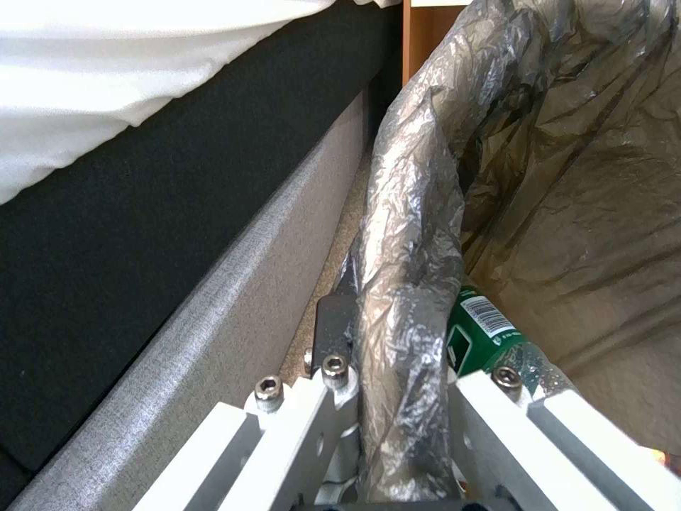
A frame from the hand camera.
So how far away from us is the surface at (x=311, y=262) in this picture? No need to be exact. 71 centimetres
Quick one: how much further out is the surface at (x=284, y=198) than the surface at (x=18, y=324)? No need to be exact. 32 centimetres
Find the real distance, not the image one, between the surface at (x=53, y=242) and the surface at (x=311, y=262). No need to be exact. 47 centimetres
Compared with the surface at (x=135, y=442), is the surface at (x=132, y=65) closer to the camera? yes
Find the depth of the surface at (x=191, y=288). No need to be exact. 43 centimetres
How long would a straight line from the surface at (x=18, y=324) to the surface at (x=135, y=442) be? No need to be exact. 16 centimetres
